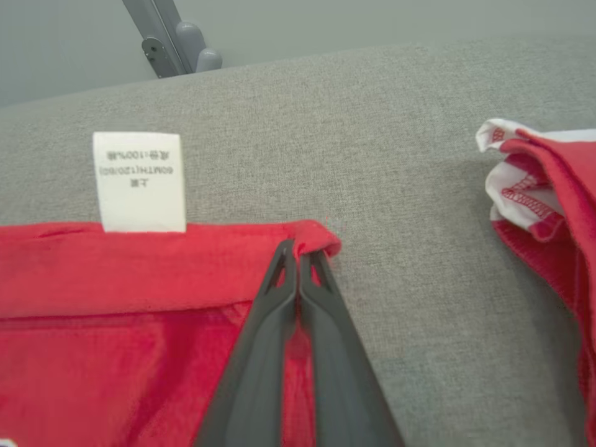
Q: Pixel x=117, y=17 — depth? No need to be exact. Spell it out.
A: Forty-six centimetres.
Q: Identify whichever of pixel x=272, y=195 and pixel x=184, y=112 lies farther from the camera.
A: Pixel x=184, y=112.
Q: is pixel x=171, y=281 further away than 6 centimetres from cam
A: Yep.
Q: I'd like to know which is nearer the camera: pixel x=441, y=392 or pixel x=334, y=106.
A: Pixel x=441, y=392.
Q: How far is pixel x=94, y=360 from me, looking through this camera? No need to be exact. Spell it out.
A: Thirteen centimetres.
